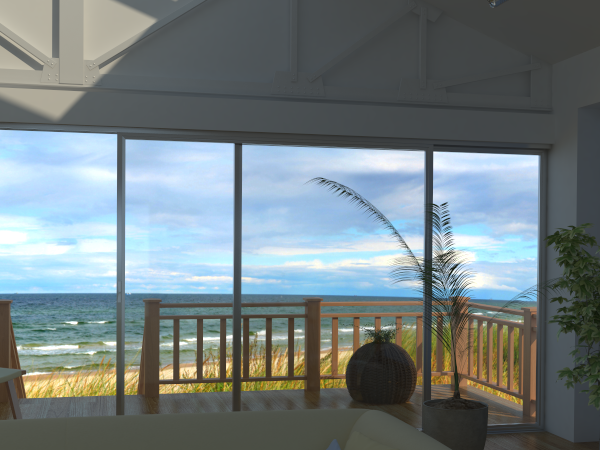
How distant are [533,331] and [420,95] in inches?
71.9

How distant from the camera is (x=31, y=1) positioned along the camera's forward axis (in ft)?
17.9

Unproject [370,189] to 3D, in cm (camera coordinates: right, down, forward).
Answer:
(47, -23, 586)

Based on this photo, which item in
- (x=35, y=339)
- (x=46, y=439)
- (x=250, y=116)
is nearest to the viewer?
(x=46, y=439)

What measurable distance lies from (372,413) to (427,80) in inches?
124

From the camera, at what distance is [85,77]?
5.45 metres

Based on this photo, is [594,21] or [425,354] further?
[425,354]

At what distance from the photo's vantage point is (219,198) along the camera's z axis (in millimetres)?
5639

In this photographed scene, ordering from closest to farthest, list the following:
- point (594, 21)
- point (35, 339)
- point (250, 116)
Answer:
point (594, 21) < point (250, 116) < point (35, 339)

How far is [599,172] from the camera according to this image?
582cm

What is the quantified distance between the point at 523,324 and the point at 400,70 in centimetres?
195

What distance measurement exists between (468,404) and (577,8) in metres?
2.39

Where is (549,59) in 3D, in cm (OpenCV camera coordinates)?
(171, -113, 607)

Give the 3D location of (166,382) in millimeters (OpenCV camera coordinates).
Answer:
(-834, 986, 5540)

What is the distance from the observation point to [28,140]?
11.7 m

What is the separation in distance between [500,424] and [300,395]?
4.81ft

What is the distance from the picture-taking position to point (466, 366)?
604cm

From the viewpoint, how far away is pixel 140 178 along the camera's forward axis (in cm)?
553

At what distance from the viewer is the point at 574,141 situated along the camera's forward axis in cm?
582

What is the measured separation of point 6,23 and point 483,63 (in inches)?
121

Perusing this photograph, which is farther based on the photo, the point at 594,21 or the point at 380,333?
the point at 380,333

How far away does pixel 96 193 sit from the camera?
1192 cm
